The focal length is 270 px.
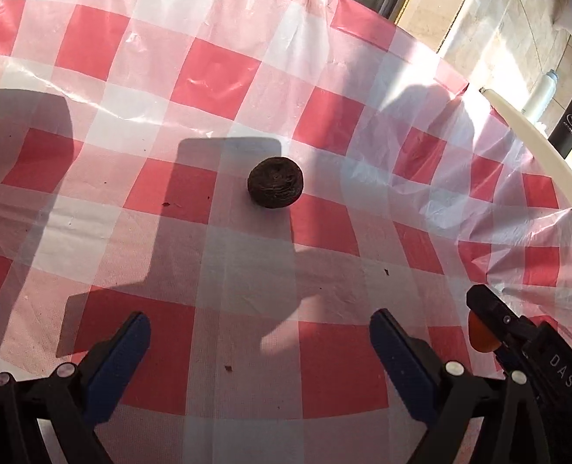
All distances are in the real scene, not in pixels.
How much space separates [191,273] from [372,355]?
117 mm

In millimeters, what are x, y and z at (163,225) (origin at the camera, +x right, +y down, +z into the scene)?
(-72, -4, 148)

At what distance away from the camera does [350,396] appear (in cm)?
12.3

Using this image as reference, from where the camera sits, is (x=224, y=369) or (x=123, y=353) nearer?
(x=123, y=353)

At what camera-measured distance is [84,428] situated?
0.117 ft

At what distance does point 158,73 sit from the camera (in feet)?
0.519

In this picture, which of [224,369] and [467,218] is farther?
[467,218]

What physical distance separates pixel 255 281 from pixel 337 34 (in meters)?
0.195

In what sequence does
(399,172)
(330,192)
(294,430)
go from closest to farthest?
(294,430)
(330,192)
(399,172)

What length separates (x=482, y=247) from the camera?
275 mm

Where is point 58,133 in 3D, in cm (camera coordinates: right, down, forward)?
(-17.4, -8.0, 14.2)

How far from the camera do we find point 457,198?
27.0 cm

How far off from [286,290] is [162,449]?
0.108 meters

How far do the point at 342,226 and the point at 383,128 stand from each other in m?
0.109

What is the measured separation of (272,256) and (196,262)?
4.7cm

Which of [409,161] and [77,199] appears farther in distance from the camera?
[409,161]

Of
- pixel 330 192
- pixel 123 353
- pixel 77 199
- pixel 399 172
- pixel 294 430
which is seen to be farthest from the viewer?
pixel 399 172

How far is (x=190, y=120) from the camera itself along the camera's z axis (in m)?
0.191

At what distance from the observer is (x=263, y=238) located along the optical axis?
0.563 feet

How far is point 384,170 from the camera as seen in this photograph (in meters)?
0.257

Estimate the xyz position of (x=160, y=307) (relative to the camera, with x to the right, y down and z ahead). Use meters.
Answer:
(-0.060, 0.037, 0.117)

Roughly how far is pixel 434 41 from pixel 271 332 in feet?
1.524

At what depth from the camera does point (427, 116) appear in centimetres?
22.4
